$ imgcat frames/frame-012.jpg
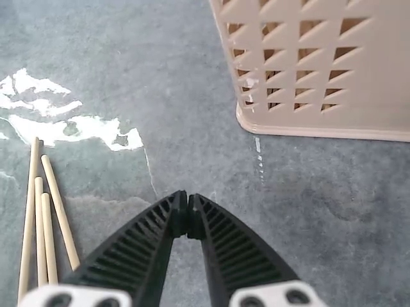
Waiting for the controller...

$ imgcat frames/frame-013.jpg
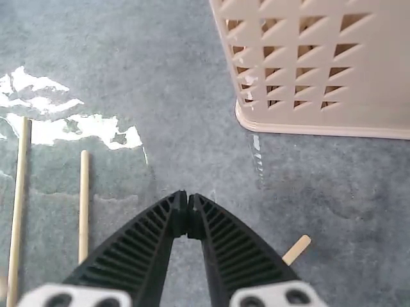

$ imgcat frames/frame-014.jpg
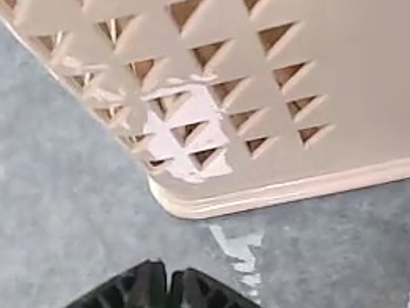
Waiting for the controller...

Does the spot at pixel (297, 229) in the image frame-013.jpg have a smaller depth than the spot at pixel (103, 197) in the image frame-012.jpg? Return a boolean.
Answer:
true
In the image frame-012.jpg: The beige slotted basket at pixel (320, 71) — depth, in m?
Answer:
0.139 metres
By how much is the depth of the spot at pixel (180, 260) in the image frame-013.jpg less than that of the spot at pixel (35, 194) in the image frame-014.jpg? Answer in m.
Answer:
0.073 metres
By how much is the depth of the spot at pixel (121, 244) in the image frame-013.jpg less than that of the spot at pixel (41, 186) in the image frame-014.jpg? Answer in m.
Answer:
0.167 metres
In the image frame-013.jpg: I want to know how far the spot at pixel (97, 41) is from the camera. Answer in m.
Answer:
0.283 metres
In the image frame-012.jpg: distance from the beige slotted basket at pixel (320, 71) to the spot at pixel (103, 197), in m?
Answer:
0.172 metres
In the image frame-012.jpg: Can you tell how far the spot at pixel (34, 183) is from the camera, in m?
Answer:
0.239 metres
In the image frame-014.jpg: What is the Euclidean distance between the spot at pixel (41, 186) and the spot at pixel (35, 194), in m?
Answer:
0.004 metres
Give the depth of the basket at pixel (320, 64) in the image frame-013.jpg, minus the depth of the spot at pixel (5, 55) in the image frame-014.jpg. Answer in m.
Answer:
-0.163 metres
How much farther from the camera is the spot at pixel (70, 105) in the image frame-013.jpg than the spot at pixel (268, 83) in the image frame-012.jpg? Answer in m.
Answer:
0.105 metres
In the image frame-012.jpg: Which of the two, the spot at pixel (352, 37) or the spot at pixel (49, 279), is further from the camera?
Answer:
the spot at pixel (49, 279)
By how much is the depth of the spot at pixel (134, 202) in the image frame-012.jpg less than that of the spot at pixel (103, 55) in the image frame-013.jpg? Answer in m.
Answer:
0.063 metres
